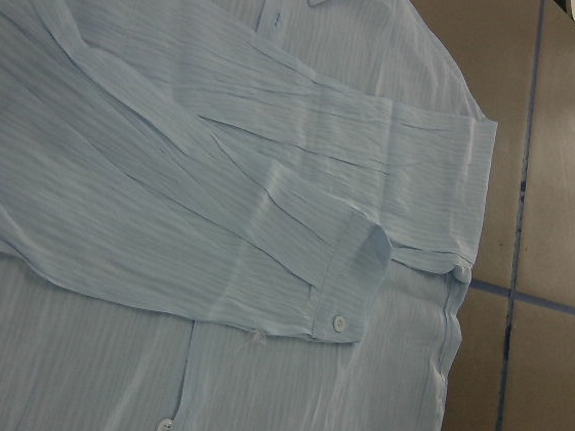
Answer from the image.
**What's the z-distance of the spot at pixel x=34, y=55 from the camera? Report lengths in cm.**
~26.6 centimeters.

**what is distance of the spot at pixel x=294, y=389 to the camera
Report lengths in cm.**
~36.9 centimeters.

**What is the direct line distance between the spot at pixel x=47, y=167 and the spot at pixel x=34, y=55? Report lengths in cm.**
~6.3 centimeters.

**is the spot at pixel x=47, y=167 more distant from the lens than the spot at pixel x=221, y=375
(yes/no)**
No.

